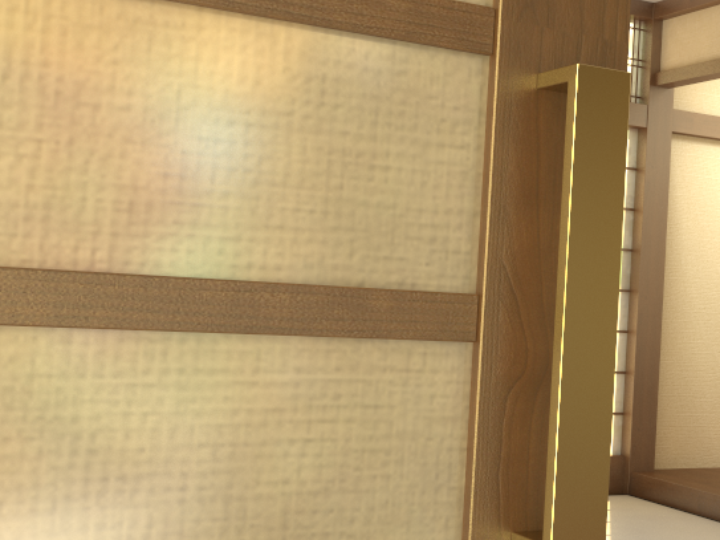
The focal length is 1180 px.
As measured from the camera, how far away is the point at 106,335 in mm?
647

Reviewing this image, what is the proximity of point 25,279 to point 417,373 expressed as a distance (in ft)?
0.76

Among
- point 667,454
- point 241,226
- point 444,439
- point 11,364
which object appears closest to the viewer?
point 11,364

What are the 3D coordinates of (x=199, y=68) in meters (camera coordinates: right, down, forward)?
(-0.09, -0.11, 0.66)

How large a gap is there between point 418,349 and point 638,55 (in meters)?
6.73

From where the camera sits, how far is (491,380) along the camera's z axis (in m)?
0.73

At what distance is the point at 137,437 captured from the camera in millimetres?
653

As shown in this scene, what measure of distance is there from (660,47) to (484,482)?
673 centimetres

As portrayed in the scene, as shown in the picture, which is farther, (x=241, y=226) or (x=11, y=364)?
(x=241, y=226)

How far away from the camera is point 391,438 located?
0.71 metres

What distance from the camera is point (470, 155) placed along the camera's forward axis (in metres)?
0.73

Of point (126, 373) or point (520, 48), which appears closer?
point (126, 373)

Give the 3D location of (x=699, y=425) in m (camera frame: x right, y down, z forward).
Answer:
(2.14, 0.98, 7.28)

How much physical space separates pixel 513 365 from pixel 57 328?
0.90 feet

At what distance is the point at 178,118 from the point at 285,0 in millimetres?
93

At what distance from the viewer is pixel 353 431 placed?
702 millimetres

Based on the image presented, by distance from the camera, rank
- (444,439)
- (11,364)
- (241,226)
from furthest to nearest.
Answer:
(444,439)
(241,226)
(11,364)

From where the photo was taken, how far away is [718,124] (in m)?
7.24

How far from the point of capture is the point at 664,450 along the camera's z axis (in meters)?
7.18

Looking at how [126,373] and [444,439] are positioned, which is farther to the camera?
[444,439]

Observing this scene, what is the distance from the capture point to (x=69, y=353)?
64 cm

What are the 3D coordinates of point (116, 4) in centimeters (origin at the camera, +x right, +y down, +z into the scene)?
(-13, -14, 65)

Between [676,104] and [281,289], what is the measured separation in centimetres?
690
